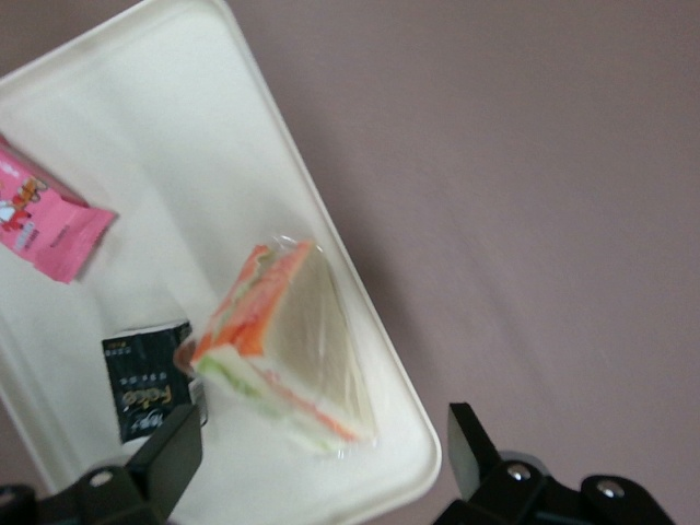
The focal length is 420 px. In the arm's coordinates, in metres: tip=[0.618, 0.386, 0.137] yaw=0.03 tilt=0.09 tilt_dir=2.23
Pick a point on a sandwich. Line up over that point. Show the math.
Sandwich: pixel (287, 348)
Where the gripper would land: (352, 328)
Error right in the image ≈ -0.026 m
Error up in the image ≈ 0.010 m, after correcting for the viewing angle (in raw pixels, the point is below the landing spot)
Image right, in the arm's axes = (cos(yaw), sin(yaw)) = (cos(0.03), sin(0.03)) = (1.000, 0.030)
Image up, in the arm's axes = (-sin(yaw), cos(yaw)) = (-0.030, 1.000)
Move = error right · image right + error up · image up = -0.026 · (1.000, 0.030) + 0.010 · (-0.030, 1.000) = (-0.026, 0.009) m
New position = tip + move = (0.618, 0.386) + (-0.026, 0.009) = (0.592, 0.395) m
Length of the move = √((-0.026)² + 0.009²) = 0.028 m
Lined up to begin with (within 0.02 m)? 0.028 ≥ 0.02, so no
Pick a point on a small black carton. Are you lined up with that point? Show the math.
Small black carton: pixel (146, 378)
Where the gripper would land: (352, 328)
Error right in the image ≈ -0.134 m
Error up in the image ≈ -0.026 m
Image right, in the arm's axes = (cos(yaw), sin(yaw)) = (cos(0.03), sin(0.03)) = (1.000, 0.030)
Image up, in the arm's axes = (-sin(yaw), cos(yaw)) = (-0.030, 1.000)
Move = error right · image right + error up · image up = -0.134 · (1.000, 0.030) + (-0.026) · (-0.030, 1.000) = (-0.133, -0.030) m
New position = tip + move = (0.618, 0.386) + (-0.133, -0.030) = (0.485, 0.356) m
Length of the move = √((-0.133)² + (-0.030)²) = 0.136 m
Lined up (within 0.02 m)? 0.136 ≥ 0.02, so no
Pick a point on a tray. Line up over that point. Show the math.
Tray: pixel (141, 132)
Where the gripper would land: (352, 328)
Error right in the image ≈ -0.145 m
Error up in the image ≈ 0.139 m
Image right, in the arm's axes = (cos(yaw), sin(yaw)) = (cos(0.03), sin(0.03)) = (1.000, 0.030)
Image up, in the arm's axes = (-sin(yaw), cos(yaw)) = (-0.030, 1.000)
Move = error right · image right + error up · image up = -0.145 · (1.000, 0.030) + 0.139 · (-0.030, 1.000) = (-0.149, 0.135) m
New position = tip + move = (0.618, 0.386) + (-0.149, 0.135) = (0.469, 0.521) m
Length of the move = √((-0.149)² + 0.135²) = 0.201 m
Lined up to begin with (within 0.02 m)? 0.201 ≥ 0.02, so no
